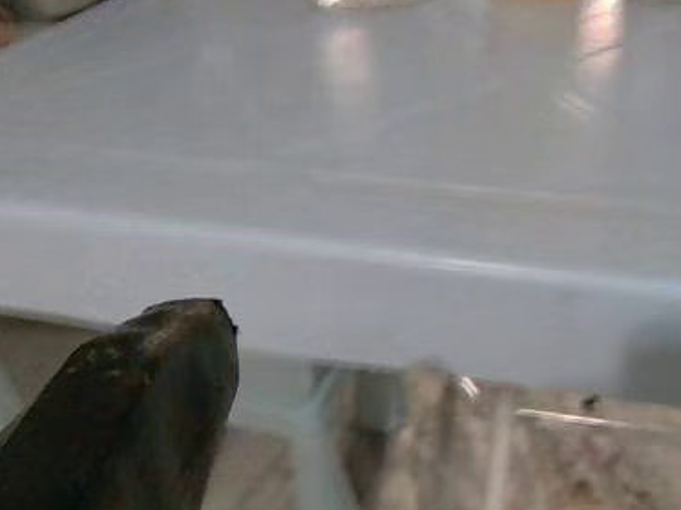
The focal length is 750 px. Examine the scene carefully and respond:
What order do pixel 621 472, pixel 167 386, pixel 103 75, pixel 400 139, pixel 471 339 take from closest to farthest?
pixel 167 386
pixel 471 339
pixel 400 139
pixel 103 75
pixel 621 472

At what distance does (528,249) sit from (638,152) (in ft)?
0.213

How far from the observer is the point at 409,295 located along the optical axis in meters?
0.176

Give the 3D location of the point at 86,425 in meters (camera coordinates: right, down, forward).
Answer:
(-0.022, 0.015, 0.067)

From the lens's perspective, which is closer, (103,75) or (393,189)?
(393,189)

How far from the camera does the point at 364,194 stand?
206 millimetres

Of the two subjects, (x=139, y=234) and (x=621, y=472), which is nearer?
(x=139, y=234)

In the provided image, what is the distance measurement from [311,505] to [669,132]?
2.366ft

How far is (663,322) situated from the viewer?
0.155 metres

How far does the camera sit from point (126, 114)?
0.269m

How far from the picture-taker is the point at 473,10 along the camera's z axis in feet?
1.125

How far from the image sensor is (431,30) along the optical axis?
32.2cm

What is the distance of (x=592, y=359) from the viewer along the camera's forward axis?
0.163 meters

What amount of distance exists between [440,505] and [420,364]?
34.08 inches

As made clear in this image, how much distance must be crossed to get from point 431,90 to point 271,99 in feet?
0.185

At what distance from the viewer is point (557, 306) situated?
0.535 feet

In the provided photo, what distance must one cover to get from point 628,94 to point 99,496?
0.236 meters

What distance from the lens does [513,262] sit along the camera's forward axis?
170mm

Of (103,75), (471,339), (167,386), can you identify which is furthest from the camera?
(103,75)

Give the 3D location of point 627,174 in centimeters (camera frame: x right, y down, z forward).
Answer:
(8.1, -2.3, 20.4)

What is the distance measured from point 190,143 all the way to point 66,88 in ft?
0.271

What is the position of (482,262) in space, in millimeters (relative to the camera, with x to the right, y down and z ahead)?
(33, 2, 172)

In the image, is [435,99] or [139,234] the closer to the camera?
[139,234]
